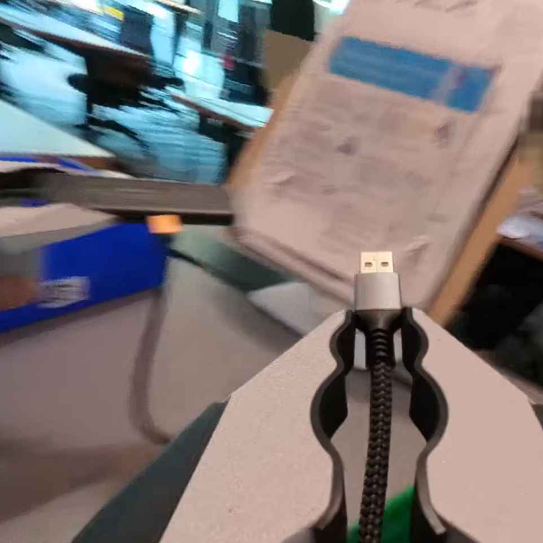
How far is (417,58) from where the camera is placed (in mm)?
551

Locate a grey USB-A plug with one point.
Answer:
(377, 281)

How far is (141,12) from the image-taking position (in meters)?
4.36

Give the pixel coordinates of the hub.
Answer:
(130,193)

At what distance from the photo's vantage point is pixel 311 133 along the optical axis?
0.60 metres

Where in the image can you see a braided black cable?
[373, 475]

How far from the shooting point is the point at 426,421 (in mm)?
93

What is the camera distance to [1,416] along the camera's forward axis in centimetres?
40.7

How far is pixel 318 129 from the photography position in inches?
23.37

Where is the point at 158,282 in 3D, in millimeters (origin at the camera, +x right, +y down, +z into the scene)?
(-132, 22, 649)

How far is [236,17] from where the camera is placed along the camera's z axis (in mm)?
3070

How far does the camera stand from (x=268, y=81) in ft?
7.49

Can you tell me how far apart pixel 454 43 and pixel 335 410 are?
55.6 cm

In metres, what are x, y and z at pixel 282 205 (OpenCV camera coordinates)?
(0.024, -0.074, 0.585)
